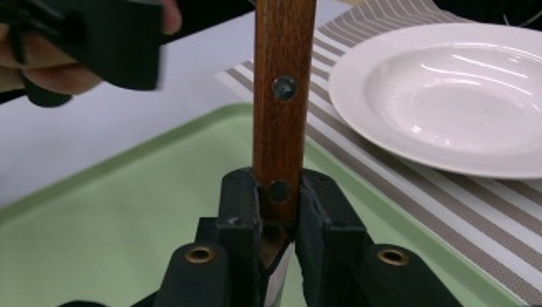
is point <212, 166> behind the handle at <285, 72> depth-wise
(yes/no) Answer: yes
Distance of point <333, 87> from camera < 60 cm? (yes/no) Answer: yes
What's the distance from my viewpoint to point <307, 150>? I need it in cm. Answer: 29.0 cm
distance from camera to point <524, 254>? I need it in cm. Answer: 21.9 cm
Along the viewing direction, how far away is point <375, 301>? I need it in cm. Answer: 6.3 cm
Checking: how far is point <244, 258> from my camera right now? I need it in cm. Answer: 7.2 cm
